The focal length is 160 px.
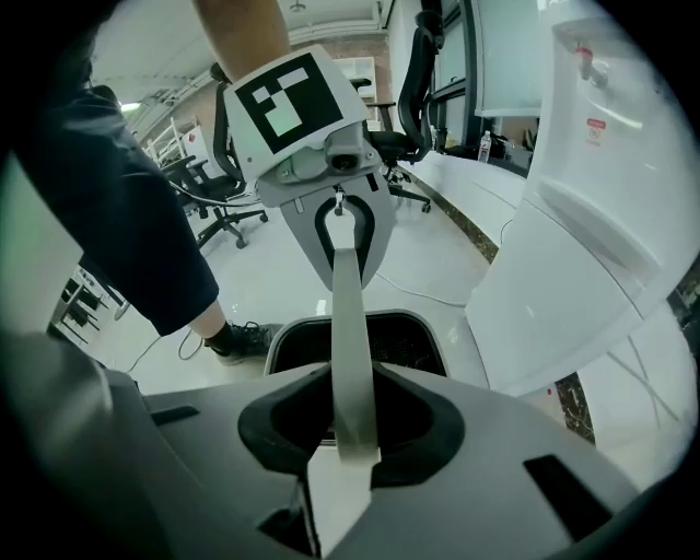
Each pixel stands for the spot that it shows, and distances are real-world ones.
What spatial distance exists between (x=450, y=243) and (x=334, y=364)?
91.0 cm

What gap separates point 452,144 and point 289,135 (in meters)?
1.539

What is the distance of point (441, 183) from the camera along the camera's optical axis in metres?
1.045

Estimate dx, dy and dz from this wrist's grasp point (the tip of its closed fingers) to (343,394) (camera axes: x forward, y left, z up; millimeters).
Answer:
(-25, -1, -10)

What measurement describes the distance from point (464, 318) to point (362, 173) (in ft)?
1.877

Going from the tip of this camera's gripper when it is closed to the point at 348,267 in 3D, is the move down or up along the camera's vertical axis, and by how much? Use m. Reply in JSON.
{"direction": "up", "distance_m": 0.065}

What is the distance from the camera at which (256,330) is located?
1.359 feet

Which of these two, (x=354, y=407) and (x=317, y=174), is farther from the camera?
(x=317, y=174)

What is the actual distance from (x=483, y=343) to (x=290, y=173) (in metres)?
0.560

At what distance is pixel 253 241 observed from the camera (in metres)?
0.976

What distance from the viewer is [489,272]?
14.37 inches

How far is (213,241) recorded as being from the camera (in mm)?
1064

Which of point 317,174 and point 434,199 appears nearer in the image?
point 317,174

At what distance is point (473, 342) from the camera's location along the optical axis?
1.433 feet

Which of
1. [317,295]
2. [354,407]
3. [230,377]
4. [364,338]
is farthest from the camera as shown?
[317,295]

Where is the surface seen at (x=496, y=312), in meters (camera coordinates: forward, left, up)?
(0.338, -0.355, -0.078)

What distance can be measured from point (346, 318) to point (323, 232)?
8.5 centimetres

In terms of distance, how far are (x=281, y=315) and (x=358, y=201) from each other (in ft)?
1.781

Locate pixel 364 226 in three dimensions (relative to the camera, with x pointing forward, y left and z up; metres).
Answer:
(0.154, -0.009, 0.052)

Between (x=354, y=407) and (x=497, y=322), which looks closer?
(x=354, y=407)

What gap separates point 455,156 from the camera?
0.924 meters

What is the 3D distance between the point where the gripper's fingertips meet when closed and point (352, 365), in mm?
14

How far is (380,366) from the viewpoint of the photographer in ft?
0.318

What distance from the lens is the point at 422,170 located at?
1332 mm

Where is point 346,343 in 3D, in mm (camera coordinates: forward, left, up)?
(102, 6, -40)

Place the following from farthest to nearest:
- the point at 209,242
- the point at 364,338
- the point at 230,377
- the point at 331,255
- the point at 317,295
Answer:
the point at 209,242 → the point at 317,295 → the point at 230,377 → the point at 331,255 → the point at 364,338

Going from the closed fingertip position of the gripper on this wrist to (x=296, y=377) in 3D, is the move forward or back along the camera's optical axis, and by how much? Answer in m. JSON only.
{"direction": "back", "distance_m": 0.026}
